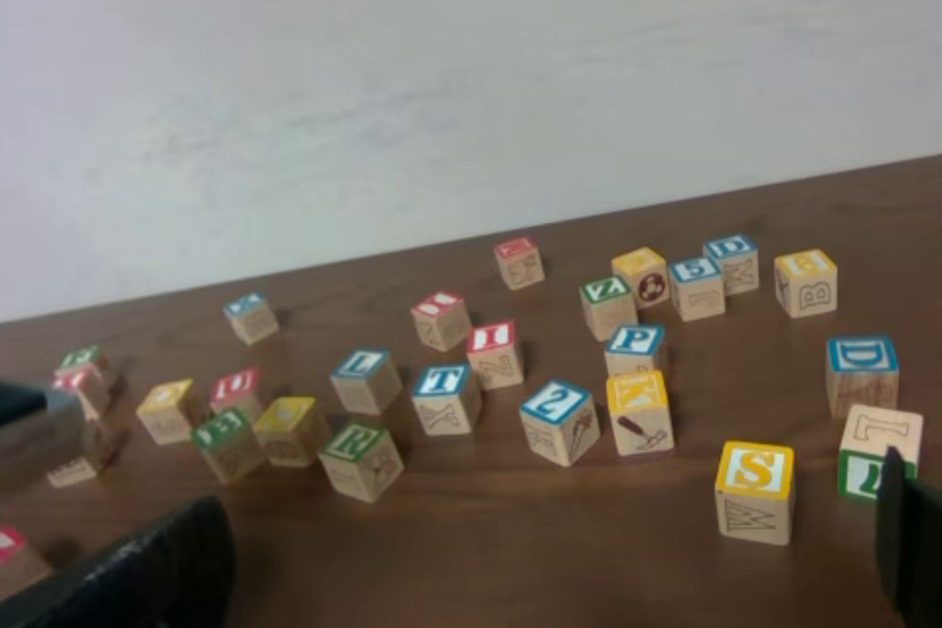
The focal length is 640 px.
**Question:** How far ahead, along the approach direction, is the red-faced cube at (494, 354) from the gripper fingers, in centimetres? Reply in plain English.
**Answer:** The forward offset of the red-faced cube at (494, 354) from the gripper's fingertips along the gripper's pointing direction is 28.4 cm.

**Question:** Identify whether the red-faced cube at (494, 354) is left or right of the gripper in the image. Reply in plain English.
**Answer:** The side of the gripper that the red-faced cube at (494, 354) is on is the left.

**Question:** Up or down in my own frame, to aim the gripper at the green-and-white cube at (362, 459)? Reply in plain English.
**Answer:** To aim directly at the green-and-white cube at (362, 459), the end effector must shift, in its own frame, down.

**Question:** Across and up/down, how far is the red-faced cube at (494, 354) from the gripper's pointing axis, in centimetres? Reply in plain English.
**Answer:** In the gripper's own frame, pointing the fingers straight at the red-faced cube at (494, 354) calls for a shift of 3.5 cm left and 11.8 cm down.

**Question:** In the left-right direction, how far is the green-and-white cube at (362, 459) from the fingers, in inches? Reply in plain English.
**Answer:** Measured sideways from the fingers, the position of the green-and-white cube at (362, 459) is 3.9 in left.

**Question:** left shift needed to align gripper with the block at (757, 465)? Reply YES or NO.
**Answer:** NO

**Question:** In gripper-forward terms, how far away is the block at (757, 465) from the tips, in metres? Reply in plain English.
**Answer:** Measured along the approach axis, the fingertips are short of the block at (757, 465) by 0.155 m.

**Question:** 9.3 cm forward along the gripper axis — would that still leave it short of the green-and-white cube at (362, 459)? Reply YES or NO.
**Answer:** YES

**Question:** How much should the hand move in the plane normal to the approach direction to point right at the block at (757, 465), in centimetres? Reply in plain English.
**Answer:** Aligning the claw with the block at (757, 465) in the gripper's frame takes 9.0 cm right and 10.3 cm down.

